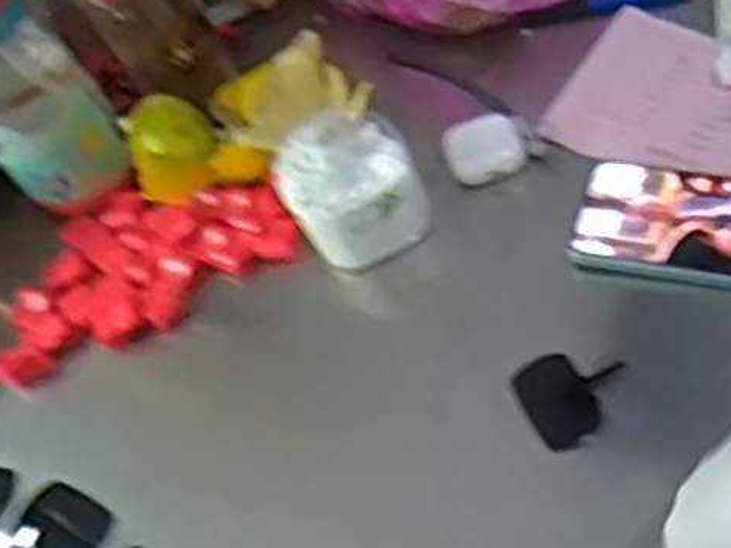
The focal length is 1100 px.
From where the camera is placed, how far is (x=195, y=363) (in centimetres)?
88.0

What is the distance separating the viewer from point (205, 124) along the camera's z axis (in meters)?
0.777

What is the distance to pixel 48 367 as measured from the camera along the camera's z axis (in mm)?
720

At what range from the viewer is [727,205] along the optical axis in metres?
0.627

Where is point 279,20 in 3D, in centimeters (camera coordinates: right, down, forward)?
(-5.6, -18.6, 86.1)

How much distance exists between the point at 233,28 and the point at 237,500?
0.355 metres

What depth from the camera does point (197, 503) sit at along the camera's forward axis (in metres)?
0.881

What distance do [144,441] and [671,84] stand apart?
470 mm

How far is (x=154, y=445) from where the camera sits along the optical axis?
2.887 ft

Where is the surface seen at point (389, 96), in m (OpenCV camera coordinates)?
(0.021, -0.122, 0.784)

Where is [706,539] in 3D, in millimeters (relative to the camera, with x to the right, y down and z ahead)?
(133, 105, 411)

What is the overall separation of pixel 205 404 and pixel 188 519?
0.087 meters

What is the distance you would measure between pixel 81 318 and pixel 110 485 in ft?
0.632

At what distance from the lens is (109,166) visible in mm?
780

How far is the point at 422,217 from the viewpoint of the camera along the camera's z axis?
26.80 inches

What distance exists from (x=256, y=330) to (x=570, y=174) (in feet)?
0.966

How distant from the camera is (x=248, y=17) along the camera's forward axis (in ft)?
2.869

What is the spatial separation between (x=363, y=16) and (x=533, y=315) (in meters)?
0.295
